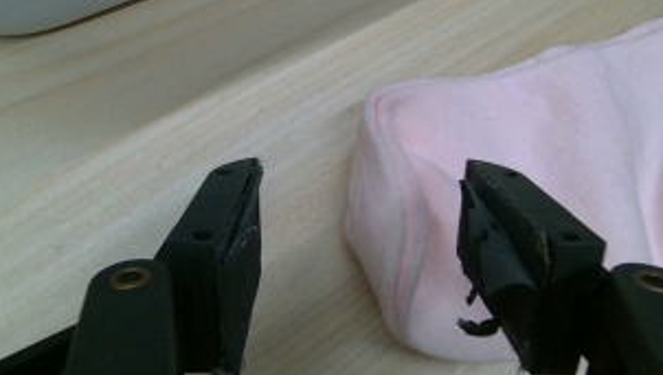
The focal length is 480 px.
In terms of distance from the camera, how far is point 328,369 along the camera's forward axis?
0.120 m

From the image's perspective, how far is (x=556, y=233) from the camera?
73 mm

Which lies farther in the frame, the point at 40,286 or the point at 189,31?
the point at 189,31

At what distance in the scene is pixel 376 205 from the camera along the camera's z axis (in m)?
0.109

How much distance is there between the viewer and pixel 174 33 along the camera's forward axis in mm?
150

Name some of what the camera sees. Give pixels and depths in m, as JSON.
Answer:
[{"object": "sock", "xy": [613, 163], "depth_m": 0.133}]

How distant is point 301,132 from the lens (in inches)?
5.66

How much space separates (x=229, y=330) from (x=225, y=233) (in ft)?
0.050

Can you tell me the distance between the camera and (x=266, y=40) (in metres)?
0.154

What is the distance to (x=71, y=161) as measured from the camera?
130 mm

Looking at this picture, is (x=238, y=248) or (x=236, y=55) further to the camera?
(x=236, y=55)

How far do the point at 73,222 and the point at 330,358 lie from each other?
76mm

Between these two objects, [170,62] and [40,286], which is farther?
[170,62]

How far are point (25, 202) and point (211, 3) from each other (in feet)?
0.276

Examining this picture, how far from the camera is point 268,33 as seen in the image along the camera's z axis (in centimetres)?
15.5

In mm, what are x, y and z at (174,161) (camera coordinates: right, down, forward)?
(-45, -8, 134)

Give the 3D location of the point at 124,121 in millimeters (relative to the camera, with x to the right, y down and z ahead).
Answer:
(-60, -19, 136)

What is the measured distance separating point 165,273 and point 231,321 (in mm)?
14
